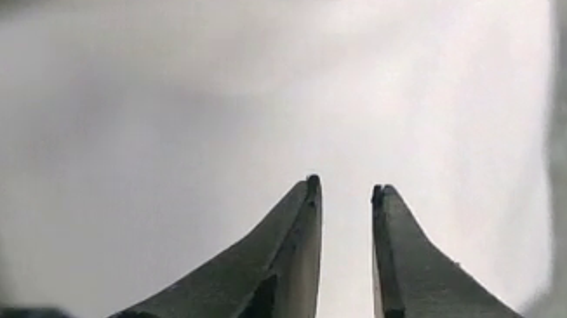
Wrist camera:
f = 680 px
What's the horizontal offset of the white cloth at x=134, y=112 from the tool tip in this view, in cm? About 7.1 cm to the left.
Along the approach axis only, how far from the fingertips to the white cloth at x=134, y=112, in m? Close to 0.058 m.
